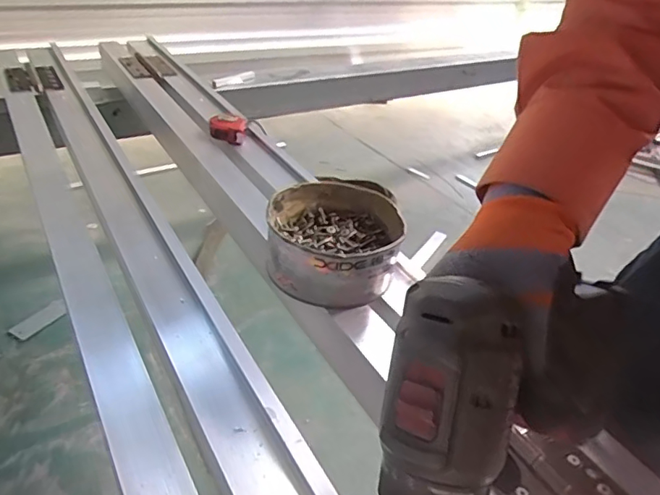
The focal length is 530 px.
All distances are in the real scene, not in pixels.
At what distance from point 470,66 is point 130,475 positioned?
1.97 meters

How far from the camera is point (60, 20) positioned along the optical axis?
2.14m

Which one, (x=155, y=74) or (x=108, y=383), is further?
(x=155, y=74)

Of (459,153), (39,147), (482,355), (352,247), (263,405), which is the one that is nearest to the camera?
(482,355)

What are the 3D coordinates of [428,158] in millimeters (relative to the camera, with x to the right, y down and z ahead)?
(481, -439, 2608)

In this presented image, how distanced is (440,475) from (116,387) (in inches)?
16.01

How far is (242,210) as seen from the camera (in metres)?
0.94

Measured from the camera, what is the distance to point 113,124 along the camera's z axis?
131.8 cm

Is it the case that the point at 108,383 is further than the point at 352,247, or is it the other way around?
the point at 352,247

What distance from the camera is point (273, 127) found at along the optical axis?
2377 millimetres

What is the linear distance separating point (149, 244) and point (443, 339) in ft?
1.87

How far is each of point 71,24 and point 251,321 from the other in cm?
156.8

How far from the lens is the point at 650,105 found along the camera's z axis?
0.30m

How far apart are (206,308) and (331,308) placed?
0.466ft

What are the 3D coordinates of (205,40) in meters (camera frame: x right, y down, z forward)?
(-0.622, -1.033, 2.646)

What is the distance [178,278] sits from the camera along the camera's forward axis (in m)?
0.65

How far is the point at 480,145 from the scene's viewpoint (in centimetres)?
280.9

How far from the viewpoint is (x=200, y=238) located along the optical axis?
1742 millimetres

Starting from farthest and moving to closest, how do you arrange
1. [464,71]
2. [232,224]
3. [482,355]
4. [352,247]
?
[464,71], [232,224], [352,247], [482,355]

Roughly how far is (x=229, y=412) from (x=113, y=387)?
132 millimetres

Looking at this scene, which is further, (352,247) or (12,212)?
(12,212)

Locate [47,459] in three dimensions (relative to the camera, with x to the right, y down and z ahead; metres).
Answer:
(-0.569, 0.428, 1.070)

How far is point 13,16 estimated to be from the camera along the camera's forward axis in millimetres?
2010
